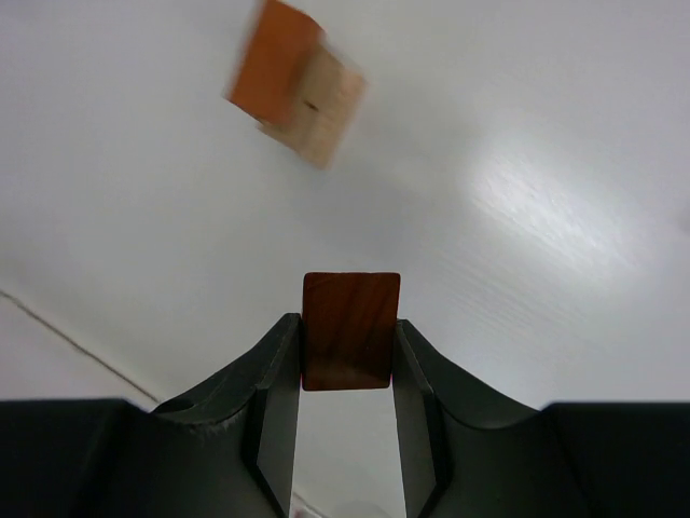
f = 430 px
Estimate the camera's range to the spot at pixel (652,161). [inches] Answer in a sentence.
Looking through the camera, the spot at pixel (652,161) is about 11.5 inches away.
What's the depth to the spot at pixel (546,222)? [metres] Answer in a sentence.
The range from the camera to the spot at pixel (546,222) is 0.318 metres.
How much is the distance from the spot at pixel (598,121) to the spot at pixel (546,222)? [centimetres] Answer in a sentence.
The real-world distance between the spot at pixel (598,121) and the spot at pixel (546,222) is approximately 7.8 centimetres.
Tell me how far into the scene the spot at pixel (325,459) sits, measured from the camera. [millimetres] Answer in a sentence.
Relative to the camera, the spot at pixel (325,459) sits at a depth of 411 millimetres.
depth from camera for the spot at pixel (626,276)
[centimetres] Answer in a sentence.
The spot at pixel (626,276) lies at roughly 31.4 centimetres from the camera.
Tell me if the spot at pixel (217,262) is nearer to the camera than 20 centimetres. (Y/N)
N
